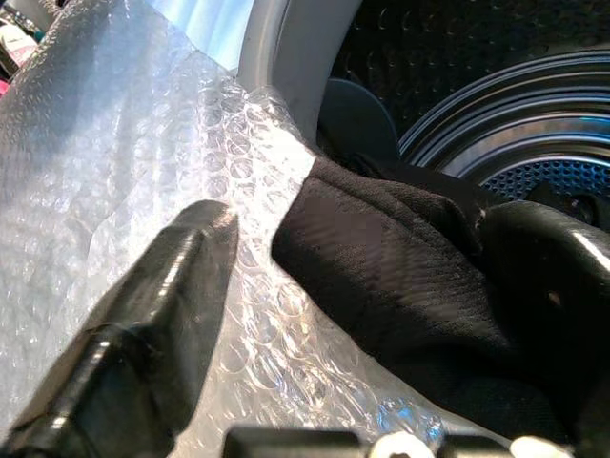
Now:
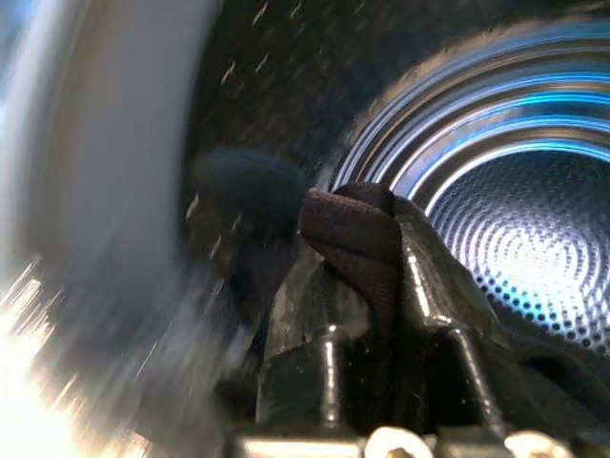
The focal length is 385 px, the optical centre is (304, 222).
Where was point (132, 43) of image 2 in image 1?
out of view
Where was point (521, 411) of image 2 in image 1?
on the gripper
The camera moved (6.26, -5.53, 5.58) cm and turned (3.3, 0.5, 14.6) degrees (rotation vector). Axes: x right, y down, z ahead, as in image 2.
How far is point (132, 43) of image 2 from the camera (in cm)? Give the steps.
Match in image 1: out of view, so can't triangulate
Estimated depth ≈ 18.7 cm
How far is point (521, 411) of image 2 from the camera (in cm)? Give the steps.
Match in image 1: it moves with the camera, so can't triangulate
Estimated depth ≈ 6.7 cm
